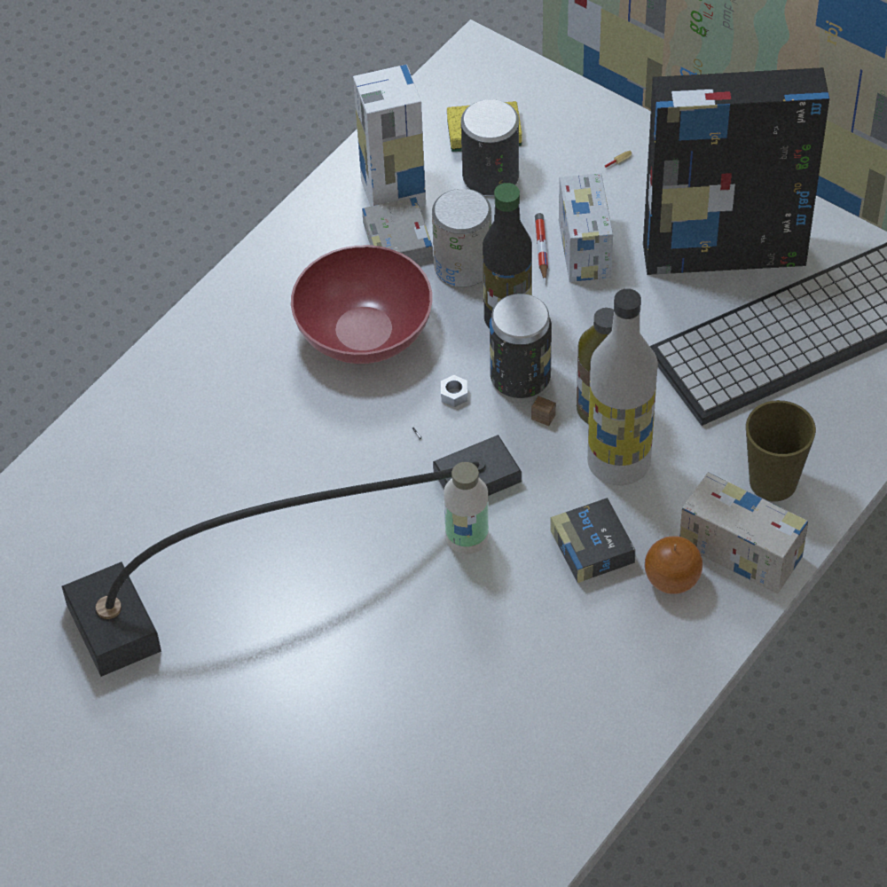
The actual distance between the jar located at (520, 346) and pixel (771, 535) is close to 0.38 m.
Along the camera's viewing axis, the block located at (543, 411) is 3.02 m out.
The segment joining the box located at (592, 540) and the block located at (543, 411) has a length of 0.20 m.
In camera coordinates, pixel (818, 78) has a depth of 2.96 m.
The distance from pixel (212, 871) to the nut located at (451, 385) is 0.70 m.
